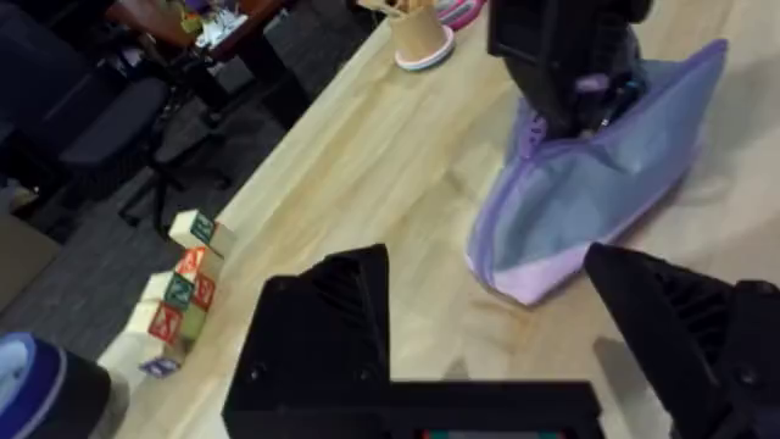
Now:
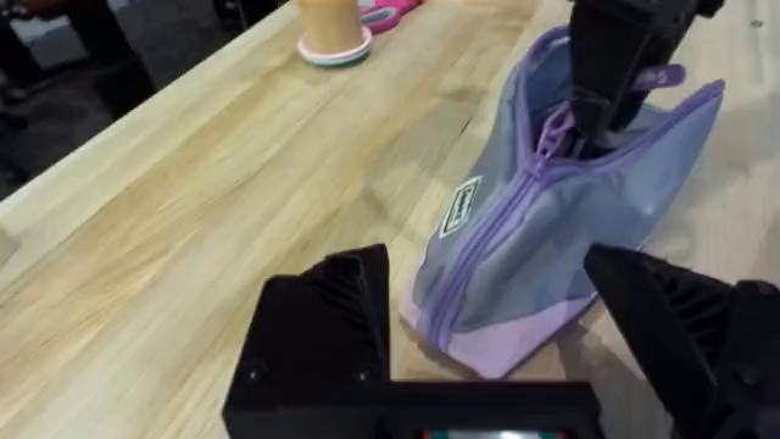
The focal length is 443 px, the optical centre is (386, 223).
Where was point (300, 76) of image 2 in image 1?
[399, 83]
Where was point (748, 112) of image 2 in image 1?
out of view
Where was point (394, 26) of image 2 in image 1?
[475, 17]
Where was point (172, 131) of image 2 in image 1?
[314, 145]
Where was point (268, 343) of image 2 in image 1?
on the gripper
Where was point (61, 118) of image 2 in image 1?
[246, 131]
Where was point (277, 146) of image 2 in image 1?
[384, 146]
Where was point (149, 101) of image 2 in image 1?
[297, 125]
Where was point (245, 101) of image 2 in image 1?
[360, 113]
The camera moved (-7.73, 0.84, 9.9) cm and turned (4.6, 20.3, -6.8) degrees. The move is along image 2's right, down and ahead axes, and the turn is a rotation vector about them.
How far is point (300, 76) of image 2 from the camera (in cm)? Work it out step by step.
Same point in image 1: (399, 83)
Lens distortion: small
With the camera's turn undone = (399, 83) rotated by (-4.6, -20.3, 6.8) degrees = (254, 109)
Parallax in x = 254 − 300 = -46 px
Pixels from centre = 254 − 386 = -132 px
Depth = (focal length × move right − pixels from centre × move ahead) / parallax = (443 × (-7.73) − (-132) × 9.9) / (-46) = (-3424.39 − (-1306.8)) / (-46) = -2117.59 / (-46) = 46.0 cm
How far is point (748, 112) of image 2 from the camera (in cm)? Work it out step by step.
Same point in image 1: out of view, so can't triangulate
Estimated depth ≈ 37.4 cm
